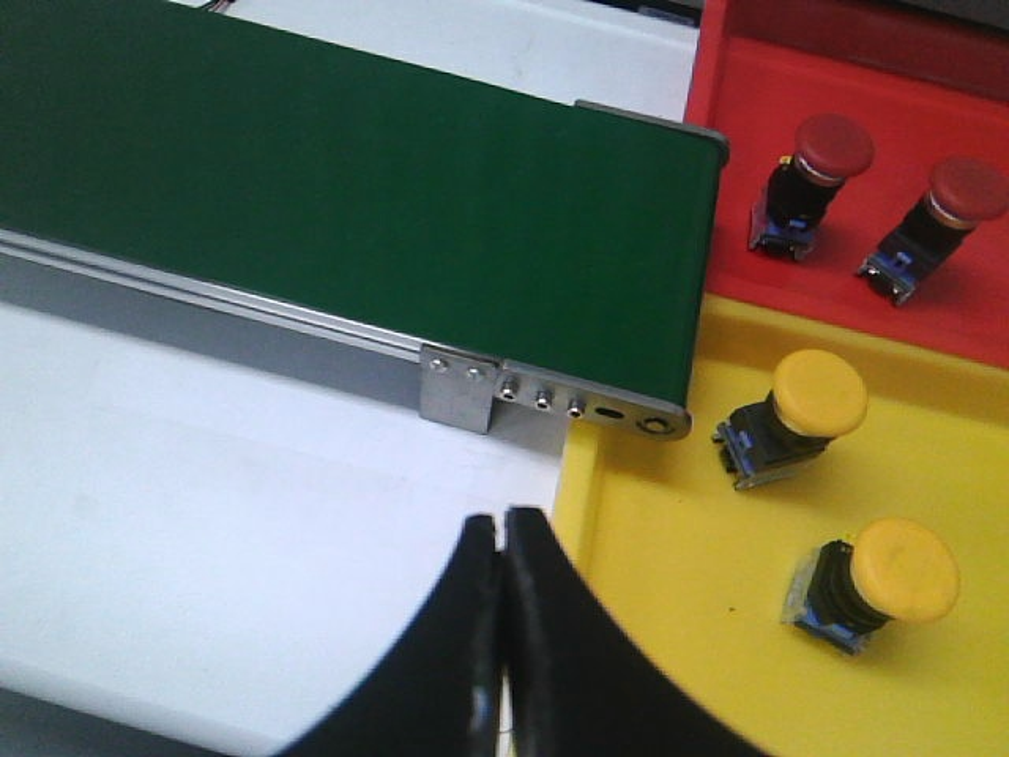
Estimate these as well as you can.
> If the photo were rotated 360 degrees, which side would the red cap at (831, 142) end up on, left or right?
right
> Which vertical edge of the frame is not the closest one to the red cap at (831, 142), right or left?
left
